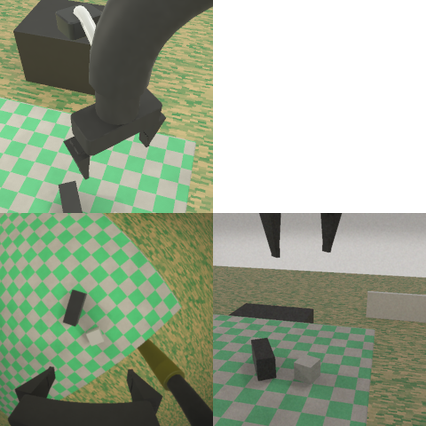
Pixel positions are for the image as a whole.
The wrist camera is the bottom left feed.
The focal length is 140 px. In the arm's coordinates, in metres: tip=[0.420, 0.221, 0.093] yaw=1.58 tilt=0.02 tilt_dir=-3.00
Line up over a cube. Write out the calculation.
Cube: pixel (94, 336)
Spot straight below the gripper: (95, 333)
Error right in the picture ≈ -0.002 m
Error up in the picture ≈ -0.008 m
Picture right, in the arm's axes = (cos(yaw), sin(yaw)) = (cos(1.58), sin(1.58)) = (-0.009, 1.000)
Picture up, in the arm's axes = (-sin(yaw), cos(yaw)) = (-1.000, -0.009)
Move = error right × picture right + error up × picture up = -0.002 × (-0.009, 1.000) + (-0.008) × (-1.000, -0.009) = (0.008, -0.002) m
Goal = tip + move = (0.420, 0.221) + (0.008, -0.002) = (0.428, 0.219) m
Length of the move = √(0.008² + (-0.002)²) = 0.008 m
Already lined up (within 0.02 m)? 0.008 < 0.02, so yes
